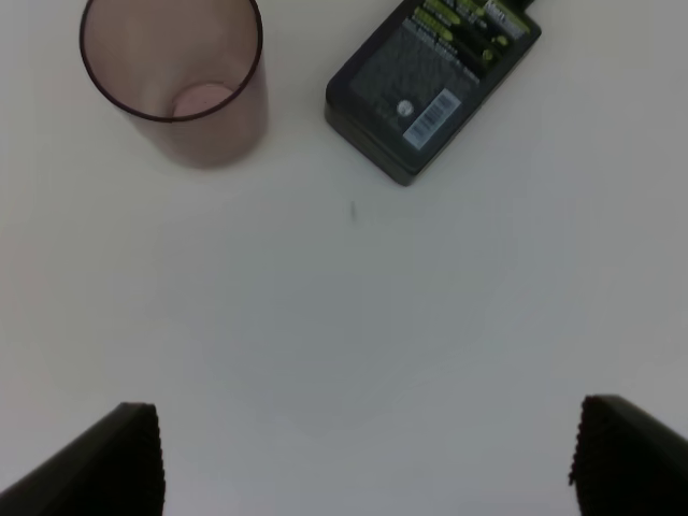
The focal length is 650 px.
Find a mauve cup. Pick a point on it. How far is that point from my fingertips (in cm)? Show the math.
Where the fingertips would meet: at (366, 420), depth: about 12.4 cm
Mauve cup: at (177, 63), depth: about 32.4 cm
Forward = object depth - fingertip depth = 32.4 - 12.4 = 20.0 cm
Right of the fingertips: about -8.8 cm
Down from the fingertips: about -12.7 cm
Total distance = sqrt(forward^2 + right^2 + down^2) = sqrt(20.0^2 + (-8.8)^2 + (-12.7)^2) = 25.3 cm
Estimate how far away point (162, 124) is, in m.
0.252
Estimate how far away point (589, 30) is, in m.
0.380
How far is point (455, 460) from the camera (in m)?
0.337
